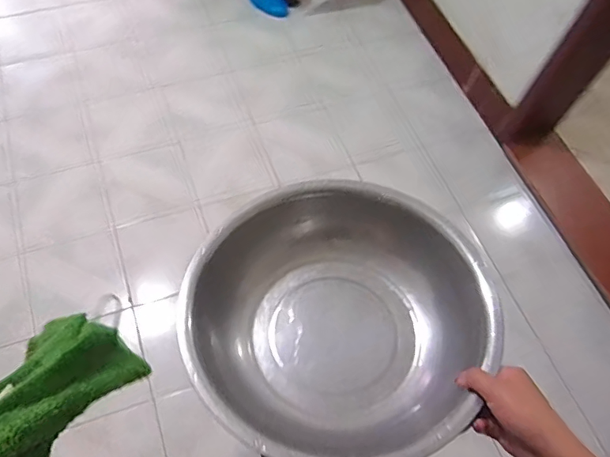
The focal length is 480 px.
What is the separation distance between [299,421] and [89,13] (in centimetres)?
221.9

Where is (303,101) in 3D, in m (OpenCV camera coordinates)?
(-0.007, -0.519, 1.996)

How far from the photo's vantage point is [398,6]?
227.8 centimetres

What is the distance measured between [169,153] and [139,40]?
708 mm

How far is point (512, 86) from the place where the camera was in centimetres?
181.3

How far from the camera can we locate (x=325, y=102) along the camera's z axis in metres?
2.006

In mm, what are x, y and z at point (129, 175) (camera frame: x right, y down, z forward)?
(-642, -191, 1730)

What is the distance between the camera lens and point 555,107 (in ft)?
6.414

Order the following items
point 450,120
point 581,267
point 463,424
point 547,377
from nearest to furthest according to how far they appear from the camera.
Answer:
point 463,424
point 547,377
point 581,267
point 450,120

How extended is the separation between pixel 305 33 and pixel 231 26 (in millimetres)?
333

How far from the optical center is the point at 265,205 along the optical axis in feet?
2.004

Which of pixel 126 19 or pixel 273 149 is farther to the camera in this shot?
pixel 126 19

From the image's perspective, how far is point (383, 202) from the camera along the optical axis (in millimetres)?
632

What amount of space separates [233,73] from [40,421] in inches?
71.53

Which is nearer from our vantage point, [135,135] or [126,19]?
[135,135]

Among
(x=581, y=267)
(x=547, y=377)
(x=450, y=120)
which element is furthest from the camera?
(x=450, y=120)

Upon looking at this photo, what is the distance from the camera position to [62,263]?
1575mm

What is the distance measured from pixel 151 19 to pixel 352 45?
2.971 ft

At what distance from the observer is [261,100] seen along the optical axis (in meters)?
1.956

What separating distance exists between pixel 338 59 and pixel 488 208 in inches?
34.68

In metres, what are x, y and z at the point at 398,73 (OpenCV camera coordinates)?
(0.397, -0.657, 2.097)

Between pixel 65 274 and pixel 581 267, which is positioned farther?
pixel 581 267

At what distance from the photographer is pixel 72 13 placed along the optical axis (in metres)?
2.149
